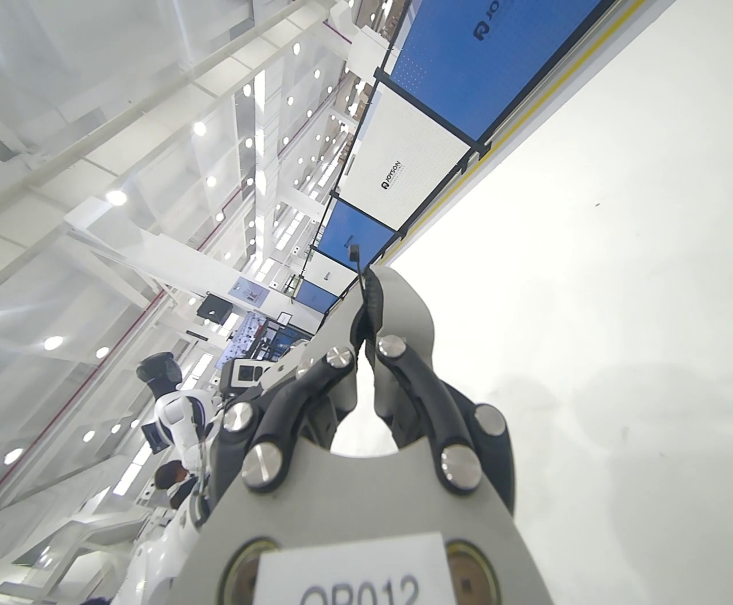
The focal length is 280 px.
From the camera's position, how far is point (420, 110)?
211.6cm

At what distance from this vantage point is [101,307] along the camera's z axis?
198.28 inches

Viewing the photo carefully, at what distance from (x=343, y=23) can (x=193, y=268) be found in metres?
6.787

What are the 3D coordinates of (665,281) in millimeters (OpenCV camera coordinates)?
(174, -5, 151)

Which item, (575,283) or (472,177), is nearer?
(575,283)

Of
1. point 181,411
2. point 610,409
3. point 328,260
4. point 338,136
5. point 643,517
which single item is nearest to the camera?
point 643,517

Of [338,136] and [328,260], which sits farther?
[338,136]

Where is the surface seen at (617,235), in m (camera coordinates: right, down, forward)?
(0.182, -0.039, 0.190)

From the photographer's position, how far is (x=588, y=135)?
26.3 centimetres

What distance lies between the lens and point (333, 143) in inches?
278.14

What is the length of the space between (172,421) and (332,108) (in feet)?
26.114

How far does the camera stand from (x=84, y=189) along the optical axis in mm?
4146

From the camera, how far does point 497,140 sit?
2.032 m

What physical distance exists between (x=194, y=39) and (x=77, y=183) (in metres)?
3.564

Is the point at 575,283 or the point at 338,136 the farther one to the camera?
the point at 338,136

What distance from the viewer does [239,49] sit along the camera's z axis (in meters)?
5.450

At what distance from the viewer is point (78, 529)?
4.013m

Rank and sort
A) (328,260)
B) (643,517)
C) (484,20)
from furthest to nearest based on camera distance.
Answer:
(328,260) → (484,20) → (643,517)

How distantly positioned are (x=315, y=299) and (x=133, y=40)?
5319 millimetres

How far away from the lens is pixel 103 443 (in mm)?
5728

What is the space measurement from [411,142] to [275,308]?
4.006 meters

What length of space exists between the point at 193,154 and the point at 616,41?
667.5cm

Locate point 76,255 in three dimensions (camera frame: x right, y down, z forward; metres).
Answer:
(-4.935, -0.564, 4.266)
